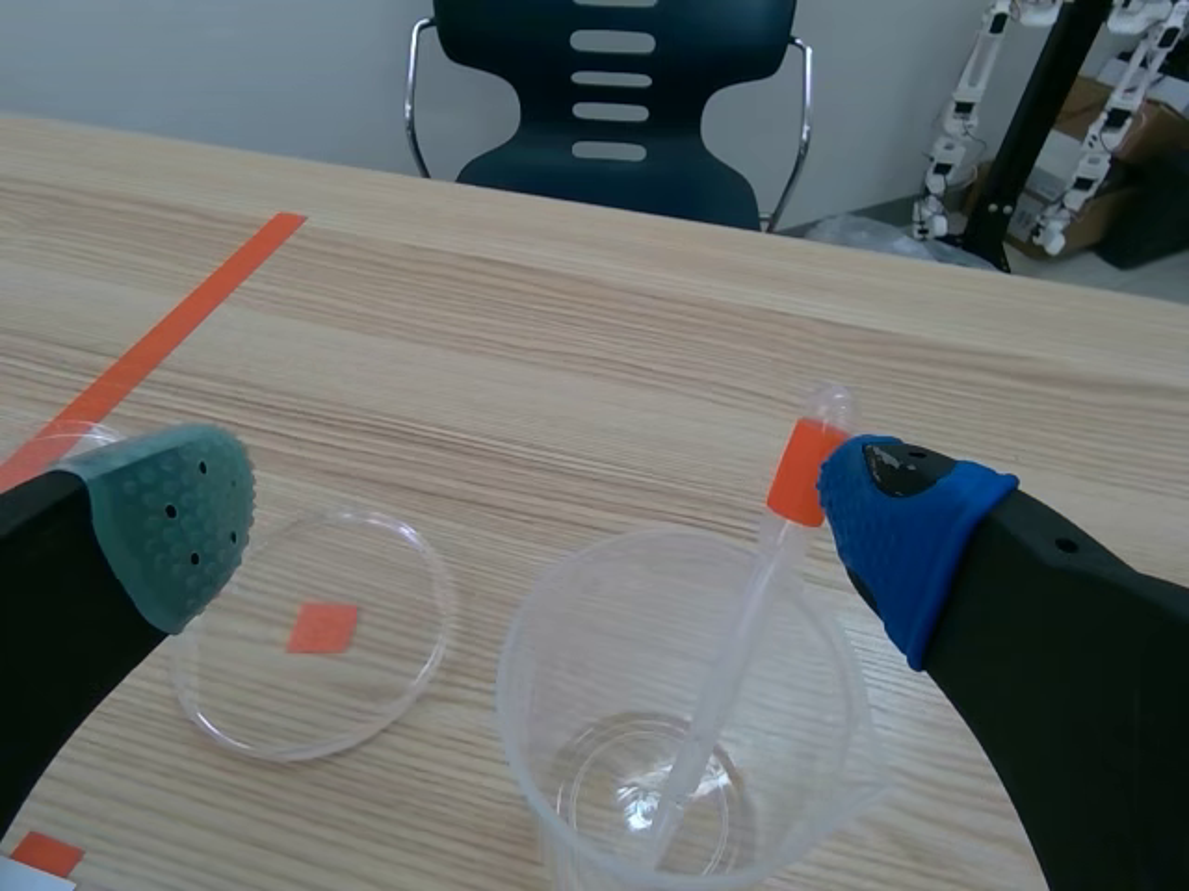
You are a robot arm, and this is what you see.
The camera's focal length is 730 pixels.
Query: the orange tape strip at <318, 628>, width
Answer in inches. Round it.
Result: 1
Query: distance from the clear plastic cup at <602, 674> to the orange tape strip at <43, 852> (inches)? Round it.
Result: 7
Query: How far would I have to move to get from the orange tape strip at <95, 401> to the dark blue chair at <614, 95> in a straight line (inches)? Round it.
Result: 34
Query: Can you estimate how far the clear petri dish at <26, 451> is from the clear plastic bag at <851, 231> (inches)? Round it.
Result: 58
